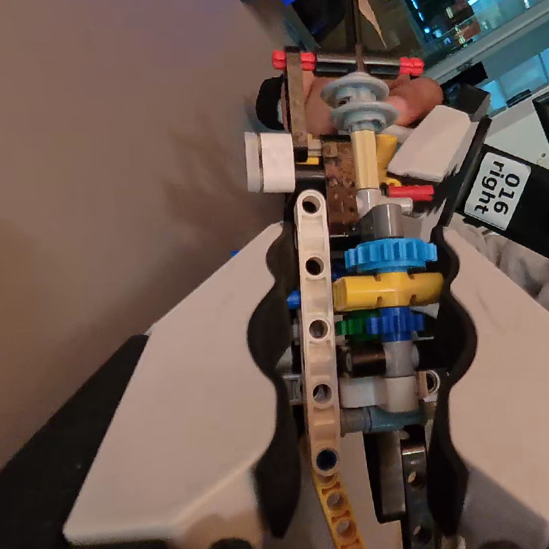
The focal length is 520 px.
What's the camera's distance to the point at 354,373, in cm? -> About 12.3 centimetres from the camera.
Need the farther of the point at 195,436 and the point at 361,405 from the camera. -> The more distant is the point at 361,405.
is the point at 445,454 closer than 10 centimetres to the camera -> yes
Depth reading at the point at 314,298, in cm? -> It's 12.7 centimetres away.
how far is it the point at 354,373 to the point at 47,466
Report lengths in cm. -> It comes to 6.8 centimetres.
